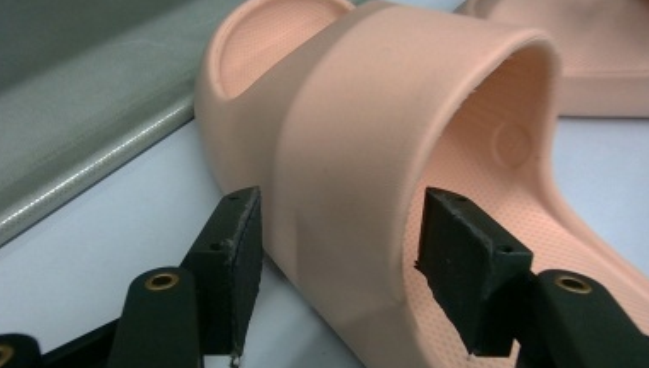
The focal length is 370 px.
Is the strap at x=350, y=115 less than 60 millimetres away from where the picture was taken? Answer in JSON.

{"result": false}

